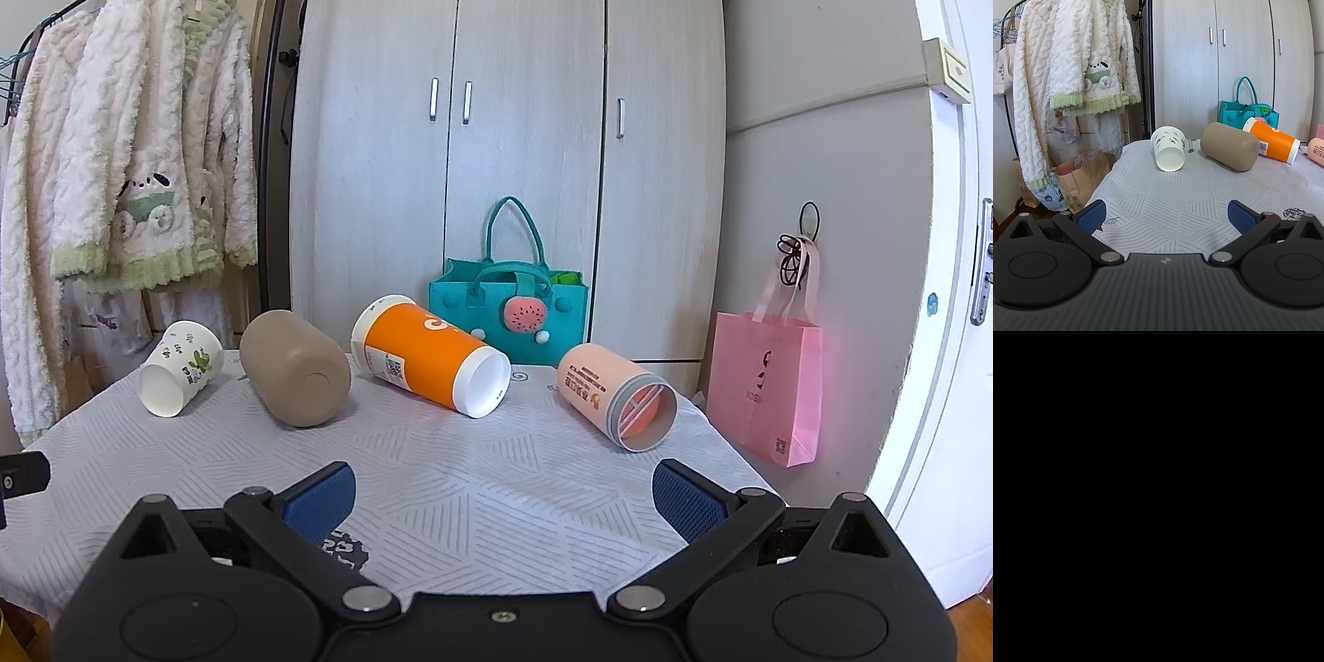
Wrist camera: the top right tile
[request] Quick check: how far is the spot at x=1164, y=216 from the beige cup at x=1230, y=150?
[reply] ~0.178 m
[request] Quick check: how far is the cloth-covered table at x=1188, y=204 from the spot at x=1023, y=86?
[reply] ~0.762 m
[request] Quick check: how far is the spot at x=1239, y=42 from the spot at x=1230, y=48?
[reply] ~0.073 m
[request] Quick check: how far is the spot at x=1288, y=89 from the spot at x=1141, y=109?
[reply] ~0.998 m
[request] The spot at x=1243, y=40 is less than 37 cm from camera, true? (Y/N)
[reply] N
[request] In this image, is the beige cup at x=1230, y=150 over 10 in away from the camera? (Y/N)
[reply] Y
